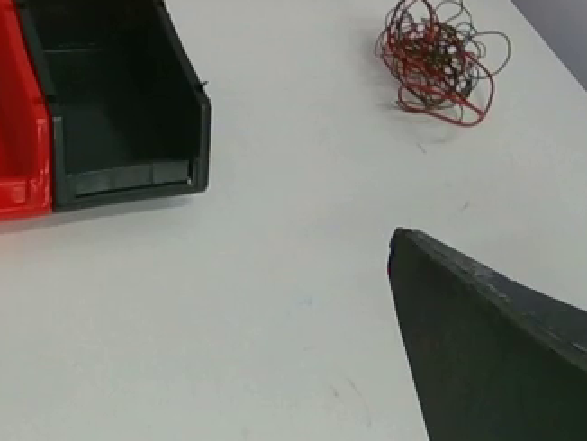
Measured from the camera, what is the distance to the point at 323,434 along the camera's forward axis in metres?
0.50

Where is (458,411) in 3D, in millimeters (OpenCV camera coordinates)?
(26, 30, 121)

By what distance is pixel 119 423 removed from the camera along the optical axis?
44.1cm

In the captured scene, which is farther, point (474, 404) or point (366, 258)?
point (366, 258)

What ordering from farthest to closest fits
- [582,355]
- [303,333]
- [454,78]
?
[454,78] > [303,333] > [582,355]

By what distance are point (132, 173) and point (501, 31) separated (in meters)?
0.57

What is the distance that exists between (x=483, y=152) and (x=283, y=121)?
0.22 meters

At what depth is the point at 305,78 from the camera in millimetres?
694

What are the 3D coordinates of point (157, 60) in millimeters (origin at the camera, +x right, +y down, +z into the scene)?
(-109, -128, 555)

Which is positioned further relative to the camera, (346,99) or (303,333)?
(346,99)

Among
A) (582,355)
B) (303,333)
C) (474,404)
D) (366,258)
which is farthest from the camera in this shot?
(366,258)

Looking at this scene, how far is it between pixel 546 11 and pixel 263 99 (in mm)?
503

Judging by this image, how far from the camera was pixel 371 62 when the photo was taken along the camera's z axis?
750mm

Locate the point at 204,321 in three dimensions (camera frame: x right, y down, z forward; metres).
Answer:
(-0.064, 0.071, 0.504)

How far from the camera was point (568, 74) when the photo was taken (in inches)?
35.18

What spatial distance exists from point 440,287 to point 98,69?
51.4cm

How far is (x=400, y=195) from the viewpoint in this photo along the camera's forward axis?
2.157 feet

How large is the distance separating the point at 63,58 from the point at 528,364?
0.55 meters

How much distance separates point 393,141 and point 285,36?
0.497 feet

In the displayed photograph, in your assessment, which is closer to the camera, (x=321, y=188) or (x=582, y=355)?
(x=582, y=355)

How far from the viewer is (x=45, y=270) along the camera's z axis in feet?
1.55

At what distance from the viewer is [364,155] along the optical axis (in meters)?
0.67

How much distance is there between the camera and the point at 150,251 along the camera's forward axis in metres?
0.52
